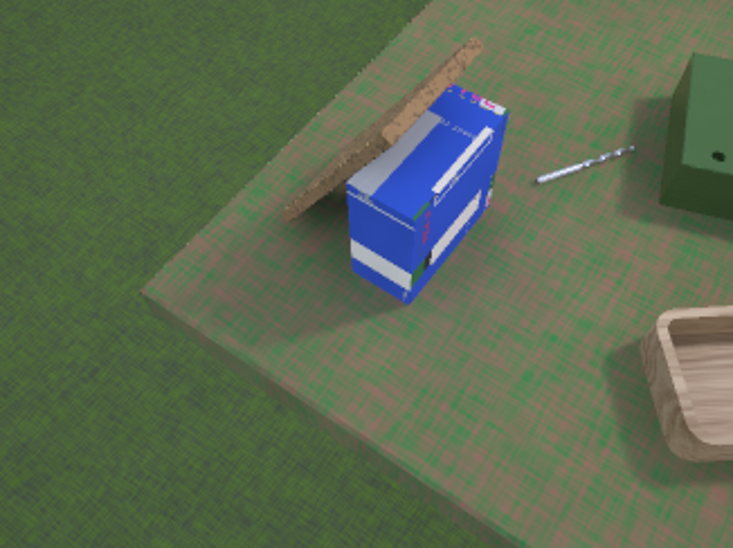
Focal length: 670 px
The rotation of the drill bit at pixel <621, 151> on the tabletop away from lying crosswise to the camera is 22 deg.
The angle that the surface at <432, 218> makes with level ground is 89 deg.
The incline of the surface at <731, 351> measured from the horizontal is 0 deg.
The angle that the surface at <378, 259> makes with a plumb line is 0 deg.
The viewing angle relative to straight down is 32 deg.
